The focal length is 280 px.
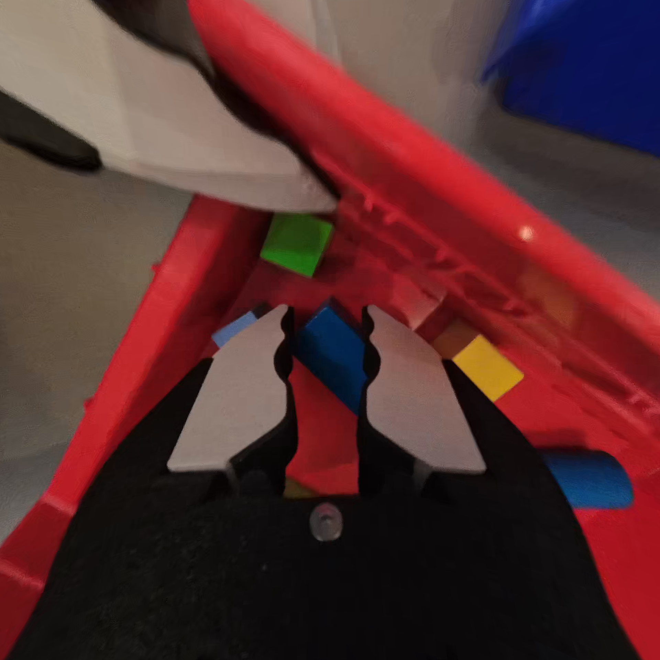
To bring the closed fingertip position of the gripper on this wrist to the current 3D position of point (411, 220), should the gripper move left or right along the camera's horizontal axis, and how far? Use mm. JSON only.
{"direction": "right", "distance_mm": 21}

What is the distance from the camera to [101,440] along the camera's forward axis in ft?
0.426

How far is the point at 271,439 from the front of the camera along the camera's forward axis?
0.068 meters

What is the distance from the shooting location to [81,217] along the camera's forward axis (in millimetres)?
152

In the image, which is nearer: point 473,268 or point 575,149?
point 473,268

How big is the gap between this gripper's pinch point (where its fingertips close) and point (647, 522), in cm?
21.7

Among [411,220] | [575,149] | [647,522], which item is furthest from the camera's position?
[647,522]

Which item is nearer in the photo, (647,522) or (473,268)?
(473,268)

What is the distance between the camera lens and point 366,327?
0.391 feet

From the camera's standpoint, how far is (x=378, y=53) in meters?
0.124

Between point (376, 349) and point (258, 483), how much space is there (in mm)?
57

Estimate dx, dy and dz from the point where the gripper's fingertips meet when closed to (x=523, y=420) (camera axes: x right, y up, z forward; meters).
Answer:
(0.117, -0.064, 0.023)

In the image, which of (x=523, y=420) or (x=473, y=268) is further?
(x=523, y=420)

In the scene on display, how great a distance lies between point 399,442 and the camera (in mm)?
67

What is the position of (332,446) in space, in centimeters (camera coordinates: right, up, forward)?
(0.2, -7.7, 18.2)

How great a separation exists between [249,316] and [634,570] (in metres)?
0.247

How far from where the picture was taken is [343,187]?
77 millimetres

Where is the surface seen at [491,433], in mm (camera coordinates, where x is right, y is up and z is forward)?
(40, -26, 69)

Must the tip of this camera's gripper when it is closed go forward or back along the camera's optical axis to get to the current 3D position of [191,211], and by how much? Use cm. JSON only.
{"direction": "back", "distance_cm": 4.5}

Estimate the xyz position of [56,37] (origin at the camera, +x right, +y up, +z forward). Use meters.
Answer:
(-0.046, 0.049, 0.047)

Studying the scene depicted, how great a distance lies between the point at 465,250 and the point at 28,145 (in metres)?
0.099

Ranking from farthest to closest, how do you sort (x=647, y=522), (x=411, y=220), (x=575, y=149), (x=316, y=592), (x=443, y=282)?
(x=647, y=522), (x=575, y=149), (x=443, y=282), (x=411, y=220), (x=316, y=592)

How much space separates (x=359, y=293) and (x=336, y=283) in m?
0.014

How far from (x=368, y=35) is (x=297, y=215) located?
0.288ft

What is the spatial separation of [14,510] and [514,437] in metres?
0.353

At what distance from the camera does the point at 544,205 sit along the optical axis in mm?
136

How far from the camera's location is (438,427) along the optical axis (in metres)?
0.071
